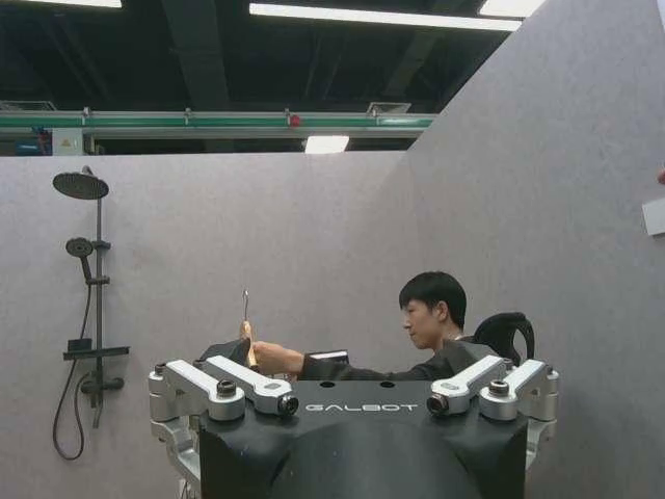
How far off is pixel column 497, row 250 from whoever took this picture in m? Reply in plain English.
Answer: Looks like 1.53 m.
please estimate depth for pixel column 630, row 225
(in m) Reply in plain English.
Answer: It's about 0.98 m away.
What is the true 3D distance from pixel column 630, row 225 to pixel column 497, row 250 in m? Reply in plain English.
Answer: That's roughly 0.57 m.
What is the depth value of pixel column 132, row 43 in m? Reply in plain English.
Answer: Close to 3.34 m.
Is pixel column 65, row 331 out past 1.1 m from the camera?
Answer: Yes.
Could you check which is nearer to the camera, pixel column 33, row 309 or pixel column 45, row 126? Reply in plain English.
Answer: It looks like pixel column 33, row 309 is nearer.
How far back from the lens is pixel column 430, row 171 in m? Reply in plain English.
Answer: Close to 2.05 m.
